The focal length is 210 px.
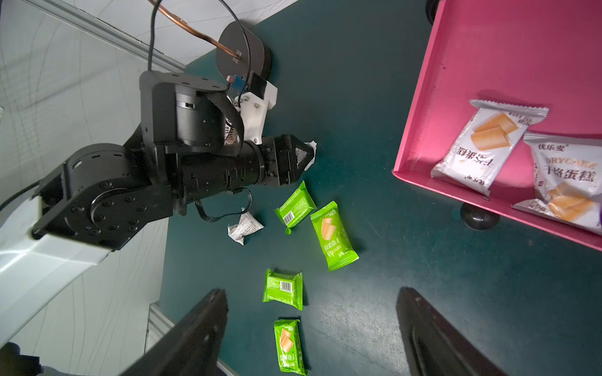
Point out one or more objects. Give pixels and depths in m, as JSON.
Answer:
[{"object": "pink drawer", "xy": [420, 97], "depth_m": 0.216}]

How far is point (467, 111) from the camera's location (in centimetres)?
21.2

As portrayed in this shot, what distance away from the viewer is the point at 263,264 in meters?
0.411

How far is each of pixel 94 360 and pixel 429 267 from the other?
908 millimetres

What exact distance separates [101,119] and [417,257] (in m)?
0.796

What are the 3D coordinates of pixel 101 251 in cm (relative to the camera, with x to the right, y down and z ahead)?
(-17.4, 5.4, 17.9)

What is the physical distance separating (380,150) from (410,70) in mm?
113

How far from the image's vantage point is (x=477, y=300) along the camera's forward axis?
0.758 feet

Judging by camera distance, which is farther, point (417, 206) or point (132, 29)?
point (132, 29)

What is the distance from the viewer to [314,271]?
347 mm

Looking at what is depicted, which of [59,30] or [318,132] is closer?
[318,132]

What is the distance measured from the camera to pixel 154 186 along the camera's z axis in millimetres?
182

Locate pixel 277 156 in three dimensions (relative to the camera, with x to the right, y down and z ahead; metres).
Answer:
(-0.038, -0.033, 0.277)

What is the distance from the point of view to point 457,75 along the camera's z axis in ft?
0.695

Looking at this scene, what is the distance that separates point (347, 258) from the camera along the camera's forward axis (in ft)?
0.984

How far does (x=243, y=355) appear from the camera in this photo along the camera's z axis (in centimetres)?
41.2

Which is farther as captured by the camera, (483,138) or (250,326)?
(250,326)

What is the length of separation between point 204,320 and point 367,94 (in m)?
0.340
